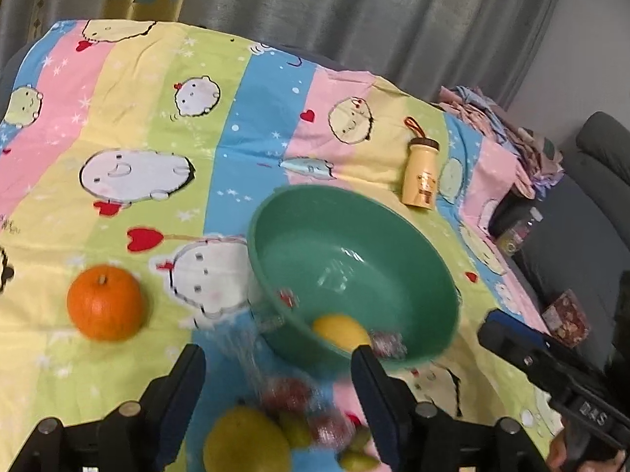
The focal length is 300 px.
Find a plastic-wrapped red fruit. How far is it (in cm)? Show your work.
Location: (290, 393)
Opposite edges: (262, 393), (312, 396)
Size in the image = sqrt((312 - 262)**2 + (396 - 393)**2) = 50 px
True size ~ 3.5 cm
Distance = focal length * true size / size in the image = 300 * 3.5 / 50 = 21.0 cm
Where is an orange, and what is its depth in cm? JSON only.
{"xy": [105, 300], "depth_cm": 18.6}
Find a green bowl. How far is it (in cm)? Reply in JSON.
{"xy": [347, 256], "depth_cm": 34.8}
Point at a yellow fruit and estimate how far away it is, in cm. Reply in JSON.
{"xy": [246, 455], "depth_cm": 14.4}
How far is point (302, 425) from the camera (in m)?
0.18
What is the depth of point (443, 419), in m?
0.07
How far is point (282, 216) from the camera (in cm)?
29.6
